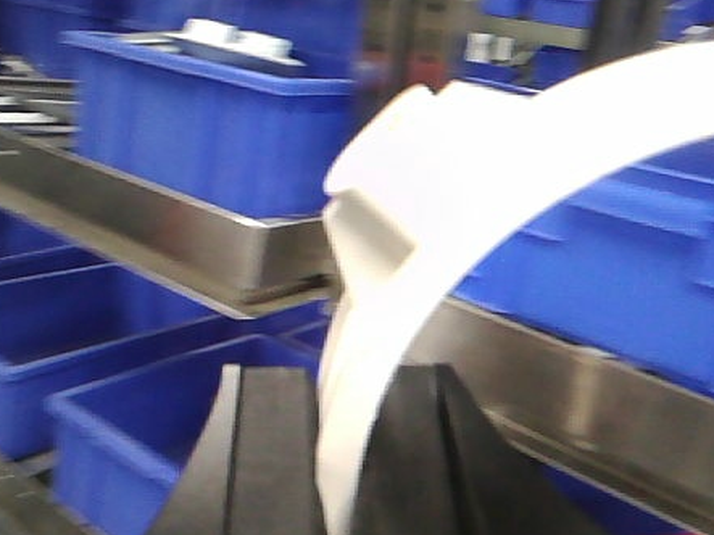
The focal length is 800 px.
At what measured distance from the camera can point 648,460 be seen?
0.65m

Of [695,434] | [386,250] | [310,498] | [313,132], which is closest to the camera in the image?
[310,498]

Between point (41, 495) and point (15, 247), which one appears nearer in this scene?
point (41, 495)

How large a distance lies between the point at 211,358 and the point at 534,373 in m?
0.94

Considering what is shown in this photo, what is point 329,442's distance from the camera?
3.70 inches

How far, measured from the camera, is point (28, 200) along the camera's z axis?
1.07 meters

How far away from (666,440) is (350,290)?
1.934 ft

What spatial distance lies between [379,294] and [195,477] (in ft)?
0.10

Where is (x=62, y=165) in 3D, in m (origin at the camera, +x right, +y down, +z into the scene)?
(-0.373, -0.130, 1.003)

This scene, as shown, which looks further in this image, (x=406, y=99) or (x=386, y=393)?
(x=406, y=99)

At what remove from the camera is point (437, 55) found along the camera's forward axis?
77.5cm

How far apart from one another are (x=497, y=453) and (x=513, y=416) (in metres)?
0.64

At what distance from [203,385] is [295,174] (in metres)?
0.71

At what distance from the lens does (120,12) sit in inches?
68.51

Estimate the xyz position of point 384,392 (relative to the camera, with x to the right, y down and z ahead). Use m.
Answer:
(0.003, 0.016, 0.103)

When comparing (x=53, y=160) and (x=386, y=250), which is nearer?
(x=386, y=250)

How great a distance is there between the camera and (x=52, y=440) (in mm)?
1438

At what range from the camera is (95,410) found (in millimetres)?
1367

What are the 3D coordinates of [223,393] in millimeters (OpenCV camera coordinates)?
(-17, 16, 106)

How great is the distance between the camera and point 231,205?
91.8cm

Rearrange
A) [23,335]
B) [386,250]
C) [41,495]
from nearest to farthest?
[386,250] < [41,495] < [23,335]

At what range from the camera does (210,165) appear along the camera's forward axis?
929mm

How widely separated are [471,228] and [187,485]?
4.3cm
